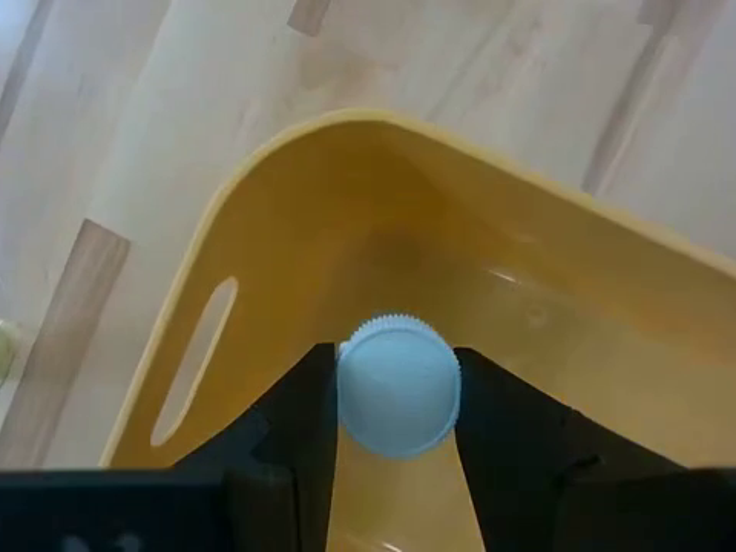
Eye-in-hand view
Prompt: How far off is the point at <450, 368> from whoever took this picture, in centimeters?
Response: roughly 9.5 cm

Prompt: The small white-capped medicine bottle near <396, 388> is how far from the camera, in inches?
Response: roughly 3.7 in

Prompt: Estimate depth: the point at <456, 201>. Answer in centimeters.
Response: roughly 13.7 cm

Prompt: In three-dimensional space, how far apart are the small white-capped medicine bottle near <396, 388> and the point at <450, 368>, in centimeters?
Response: roughly 1.1 cm

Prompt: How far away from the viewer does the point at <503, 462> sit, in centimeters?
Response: roughly 7.9 cm

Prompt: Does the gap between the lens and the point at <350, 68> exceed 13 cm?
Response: yep

